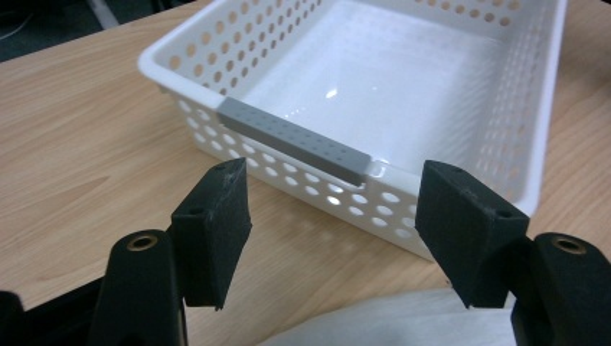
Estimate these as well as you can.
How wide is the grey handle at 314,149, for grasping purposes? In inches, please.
About 0.6 in.
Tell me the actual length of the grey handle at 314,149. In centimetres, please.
About 7.8 cm.
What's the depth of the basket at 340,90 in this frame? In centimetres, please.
About 28.2 cm.
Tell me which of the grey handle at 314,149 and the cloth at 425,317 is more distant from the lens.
The cloth.
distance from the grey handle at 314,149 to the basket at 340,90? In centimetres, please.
About 15.3 cm.
